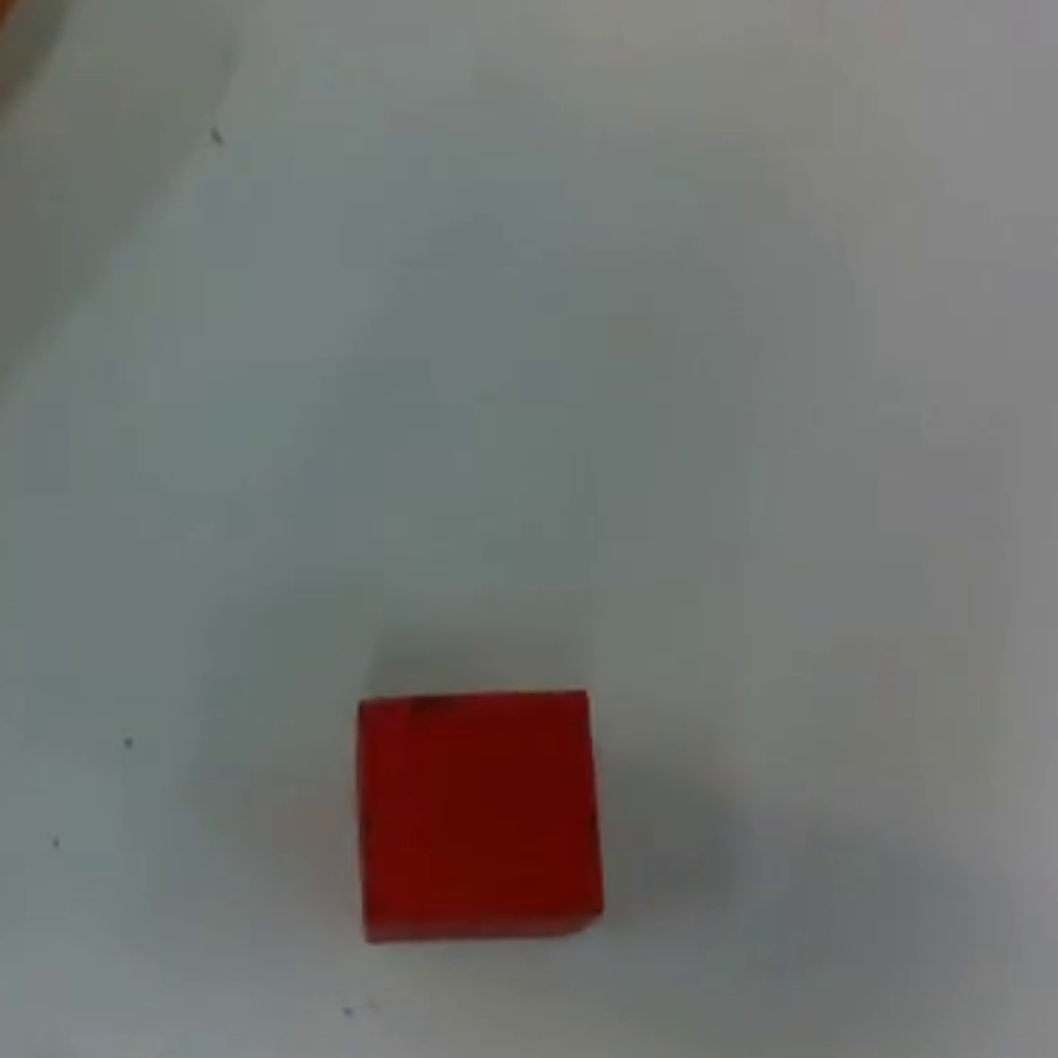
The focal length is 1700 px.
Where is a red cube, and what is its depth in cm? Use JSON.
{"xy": [478, 820], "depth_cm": 35.6}
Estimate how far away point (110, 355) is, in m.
0.436
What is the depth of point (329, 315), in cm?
43.8
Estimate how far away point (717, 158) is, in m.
0.446
